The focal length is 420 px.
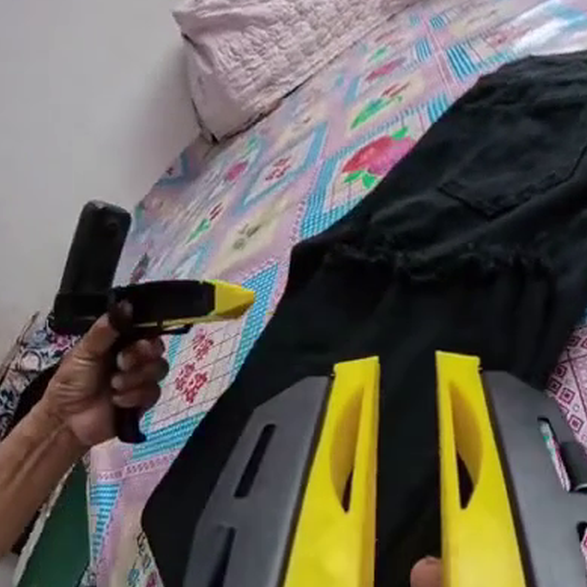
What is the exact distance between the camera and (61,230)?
2101 mm

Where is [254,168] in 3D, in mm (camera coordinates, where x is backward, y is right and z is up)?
(-1196, -117, 348)

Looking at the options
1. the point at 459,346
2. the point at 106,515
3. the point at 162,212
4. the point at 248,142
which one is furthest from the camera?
the point at 162,212

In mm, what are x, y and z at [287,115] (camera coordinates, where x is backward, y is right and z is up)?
(-1430, -41, 605)

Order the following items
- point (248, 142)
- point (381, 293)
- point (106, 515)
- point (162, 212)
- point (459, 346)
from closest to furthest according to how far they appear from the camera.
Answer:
point (459, 346), point (381, 293), point (106, 515), point (248, 142), point (162, 212)

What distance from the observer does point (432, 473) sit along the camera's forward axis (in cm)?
21.9

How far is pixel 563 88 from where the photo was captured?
1.254 feet

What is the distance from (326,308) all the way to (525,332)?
0.200 meters

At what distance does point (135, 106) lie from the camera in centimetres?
202.0

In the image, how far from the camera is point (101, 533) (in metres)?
0.530

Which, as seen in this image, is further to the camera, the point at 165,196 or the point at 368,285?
the point at 165,196

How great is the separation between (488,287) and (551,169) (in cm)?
13.6

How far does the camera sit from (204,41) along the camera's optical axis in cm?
165.3

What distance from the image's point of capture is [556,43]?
52.9cm

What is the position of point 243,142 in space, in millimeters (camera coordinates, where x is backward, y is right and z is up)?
(-1651, -208, 583)

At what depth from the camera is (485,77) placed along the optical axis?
1.598 ft

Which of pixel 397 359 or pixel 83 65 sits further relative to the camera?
pixel 83 65

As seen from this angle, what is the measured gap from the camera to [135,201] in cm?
222.2

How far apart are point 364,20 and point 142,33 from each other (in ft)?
3.373

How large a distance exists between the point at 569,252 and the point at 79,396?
1.285 feet

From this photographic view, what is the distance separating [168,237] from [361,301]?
1.227m

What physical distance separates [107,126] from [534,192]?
7.088 feet

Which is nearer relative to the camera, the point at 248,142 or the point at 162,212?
the point at 248,142
